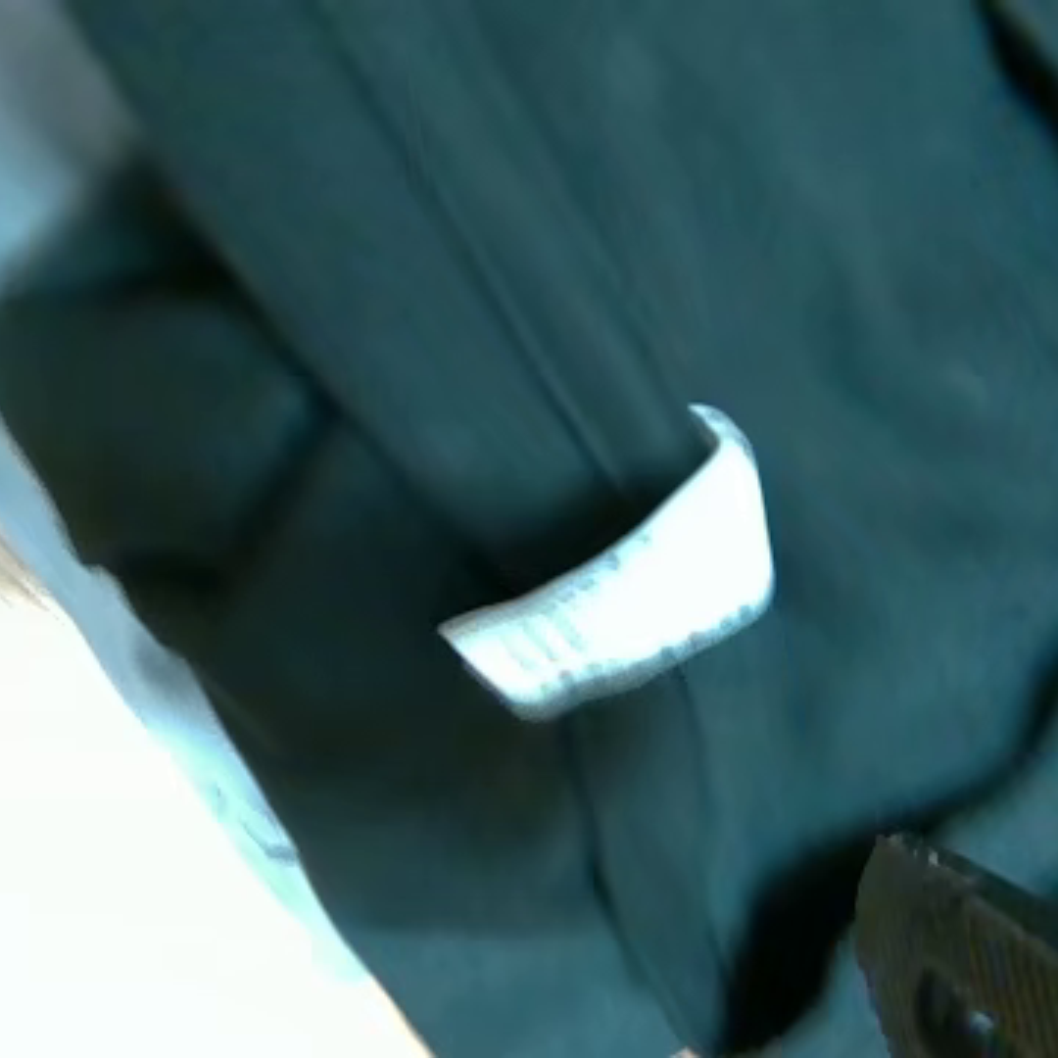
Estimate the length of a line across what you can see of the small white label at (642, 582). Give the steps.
True size ≈ 3.5 cm
Edges: (506, 700), (760, 482)
Size in pixels = sqrt((760 - 506)^2 + (700 - 482)^2) = 335 px
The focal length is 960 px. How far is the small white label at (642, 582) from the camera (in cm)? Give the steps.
Distance from the camera = focal length * true size / size in pixels = 960 * 3.5 / 335 = 10.0 cm
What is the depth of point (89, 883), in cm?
23.6
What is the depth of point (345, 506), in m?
0.10
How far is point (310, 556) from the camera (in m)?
0.10
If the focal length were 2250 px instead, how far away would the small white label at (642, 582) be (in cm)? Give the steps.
Distance from the camera = focal length * true size / size in pixels = 2250 * 3.5 / 335 = 23.5 cm
